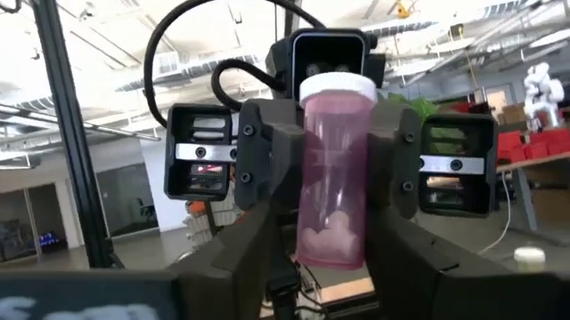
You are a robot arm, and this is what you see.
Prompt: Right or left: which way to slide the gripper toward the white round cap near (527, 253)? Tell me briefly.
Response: The answer is right.

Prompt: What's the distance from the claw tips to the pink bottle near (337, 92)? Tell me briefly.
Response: Looks like 4.4 cm.

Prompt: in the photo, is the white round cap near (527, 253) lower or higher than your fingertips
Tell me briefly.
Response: The white round cap near (527, 253) is lower in the photo.

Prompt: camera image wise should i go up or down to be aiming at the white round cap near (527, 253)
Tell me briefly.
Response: Down.

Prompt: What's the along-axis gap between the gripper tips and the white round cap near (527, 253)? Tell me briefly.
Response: Looks like 17.6 cm.

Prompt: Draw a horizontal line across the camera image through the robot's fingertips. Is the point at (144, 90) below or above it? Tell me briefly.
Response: The point at (144, 90) appears above the robot's fingertips in the camera image.

